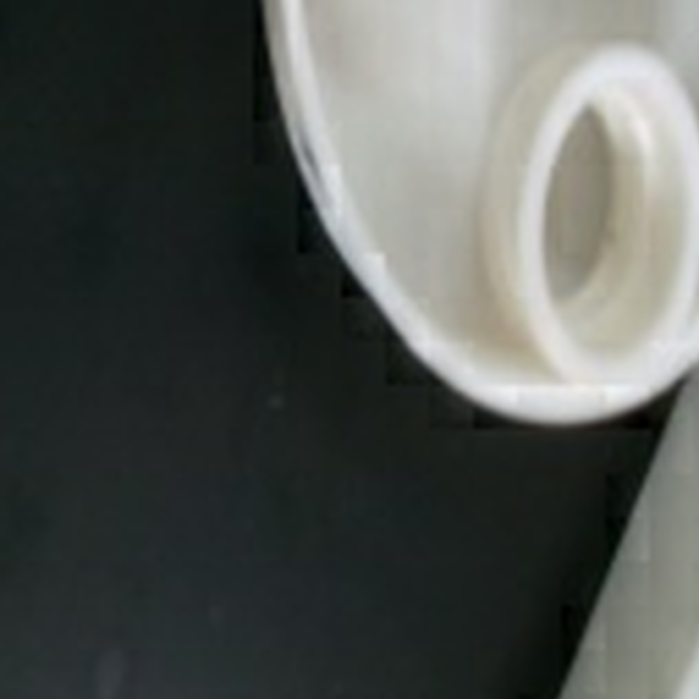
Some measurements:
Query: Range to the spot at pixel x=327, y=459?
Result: 17.9 cm
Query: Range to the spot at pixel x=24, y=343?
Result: 16.3 cm
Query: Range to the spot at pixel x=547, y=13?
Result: 17.0 cm
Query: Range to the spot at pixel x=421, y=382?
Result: 18.1 cm
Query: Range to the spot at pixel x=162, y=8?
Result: 16.2 cm
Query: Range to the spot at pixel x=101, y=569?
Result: 17.2 cm
